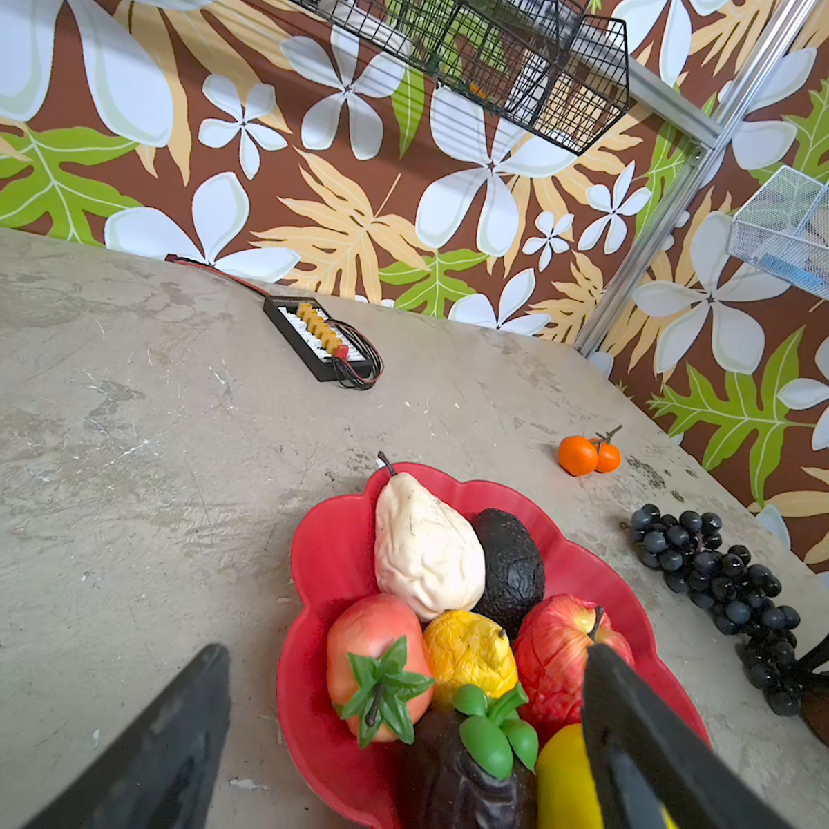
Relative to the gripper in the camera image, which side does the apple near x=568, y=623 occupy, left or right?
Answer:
right
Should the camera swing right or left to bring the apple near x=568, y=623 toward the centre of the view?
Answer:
right
